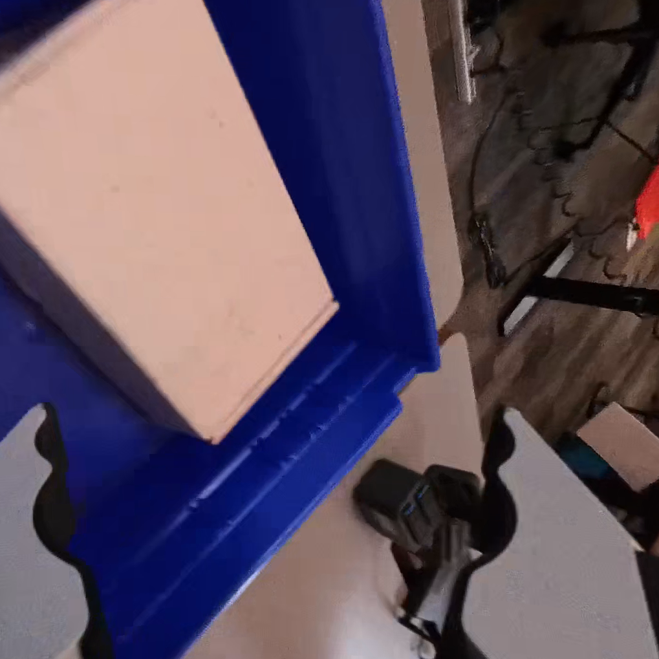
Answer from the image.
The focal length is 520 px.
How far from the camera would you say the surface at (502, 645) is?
0.064 m

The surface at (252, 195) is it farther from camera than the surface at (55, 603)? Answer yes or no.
yes

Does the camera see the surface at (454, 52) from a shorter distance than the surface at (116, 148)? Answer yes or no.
no

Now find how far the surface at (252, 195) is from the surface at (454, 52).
1.498 m

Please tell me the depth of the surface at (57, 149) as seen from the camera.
0.177 m

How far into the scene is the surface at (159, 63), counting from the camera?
0.199 m

